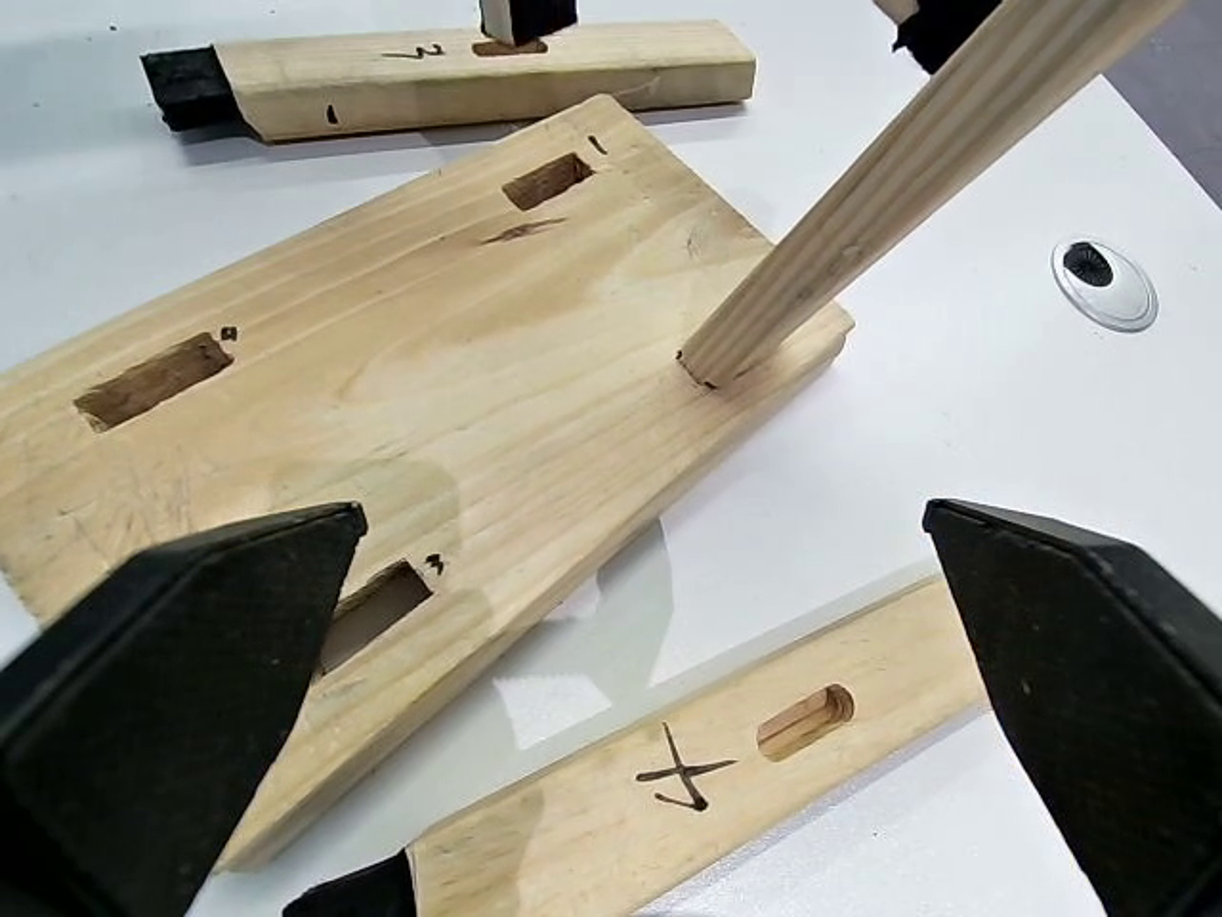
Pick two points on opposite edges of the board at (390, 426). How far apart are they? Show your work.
True span ≈ 14.7 cm
Endpoints: (245, 260), (550, 609)
Apparent span = √((550 − 245)² + (609 − 260)²) = 463 px
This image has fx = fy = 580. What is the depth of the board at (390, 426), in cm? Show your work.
Depth = focal length × true span ÷ apparent span = 580 × 14.7 ÷ 463 = 18.4 cm
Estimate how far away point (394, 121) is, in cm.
23.3
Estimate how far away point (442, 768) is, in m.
0.16
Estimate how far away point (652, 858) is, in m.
0.14
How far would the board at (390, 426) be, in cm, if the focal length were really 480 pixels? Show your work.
Depth = focal length × true span ÷ apparent span = 480 × 14.7 ÷ 463 = 15.2 cm
